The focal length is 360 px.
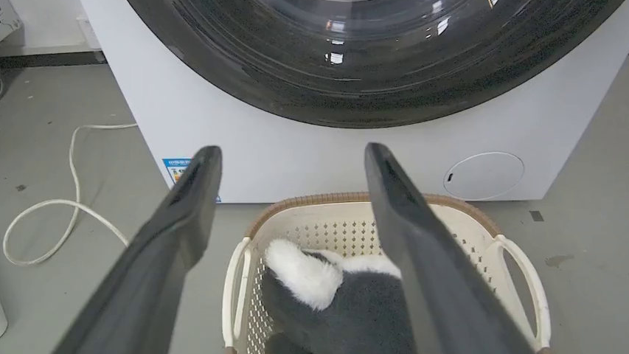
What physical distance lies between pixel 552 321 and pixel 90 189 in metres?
0.812

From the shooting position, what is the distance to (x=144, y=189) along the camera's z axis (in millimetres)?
694

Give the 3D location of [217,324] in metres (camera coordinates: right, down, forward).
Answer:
(-0.137, 0.206, 0.524)

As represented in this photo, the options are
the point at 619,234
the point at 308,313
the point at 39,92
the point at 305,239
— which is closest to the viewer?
the point at 308,313

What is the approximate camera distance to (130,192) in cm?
69.4

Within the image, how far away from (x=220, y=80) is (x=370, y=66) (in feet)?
0.540

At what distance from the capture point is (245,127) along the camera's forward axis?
484 millimetres

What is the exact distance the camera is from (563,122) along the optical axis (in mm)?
466

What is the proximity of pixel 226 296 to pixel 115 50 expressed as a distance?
304 millimetres

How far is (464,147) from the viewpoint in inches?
19.84

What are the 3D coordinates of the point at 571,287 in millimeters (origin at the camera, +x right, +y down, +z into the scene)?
(364, 158, 531)

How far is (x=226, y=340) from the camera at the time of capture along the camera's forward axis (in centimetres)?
35.2

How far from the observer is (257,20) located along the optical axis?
359 millimetres

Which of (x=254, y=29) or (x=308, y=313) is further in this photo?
(x=308, y=313)

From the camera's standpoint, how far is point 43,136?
835 millimetres

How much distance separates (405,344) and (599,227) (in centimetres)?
43.0

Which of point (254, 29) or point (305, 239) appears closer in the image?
point (254, 29)

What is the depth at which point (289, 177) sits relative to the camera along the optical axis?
1.840 ft

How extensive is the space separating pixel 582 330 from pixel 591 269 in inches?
3.95

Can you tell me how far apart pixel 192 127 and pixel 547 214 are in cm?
58.5

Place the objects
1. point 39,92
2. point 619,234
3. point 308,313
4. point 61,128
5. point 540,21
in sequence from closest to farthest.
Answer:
point 540,21 → point 308,313 → point 619,234 → point 61,128 → point 39,92

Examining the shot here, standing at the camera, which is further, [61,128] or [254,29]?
[61,128]

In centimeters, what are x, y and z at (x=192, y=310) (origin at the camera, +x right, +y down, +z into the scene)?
(-17.7, 19.1, 53.4)
